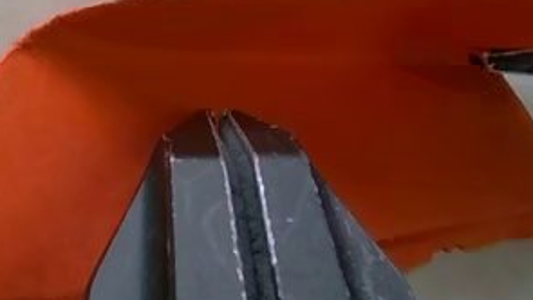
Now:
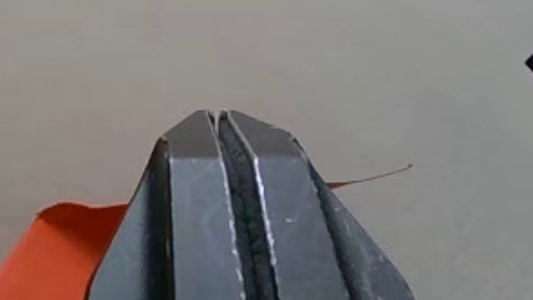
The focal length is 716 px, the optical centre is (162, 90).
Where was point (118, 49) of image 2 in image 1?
out of view
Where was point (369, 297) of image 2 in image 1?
on the gripper
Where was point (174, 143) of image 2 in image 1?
on the gripper
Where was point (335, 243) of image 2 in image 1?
on the gripper
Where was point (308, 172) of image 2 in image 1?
on the gripper
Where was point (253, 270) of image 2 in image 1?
on the gripper
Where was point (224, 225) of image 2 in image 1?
on the gripper
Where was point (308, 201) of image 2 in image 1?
on the gripper
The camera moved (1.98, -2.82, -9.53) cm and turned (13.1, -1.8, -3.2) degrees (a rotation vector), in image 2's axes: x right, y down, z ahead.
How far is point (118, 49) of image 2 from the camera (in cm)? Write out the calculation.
In image 1: out of view, so can't triangulate
Depth by eye ≈ 29.5 cm
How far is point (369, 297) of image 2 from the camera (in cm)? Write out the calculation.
In image 1: it moves with the camera, so can't triangulate
Depth by eye ≈ 6.4 cm
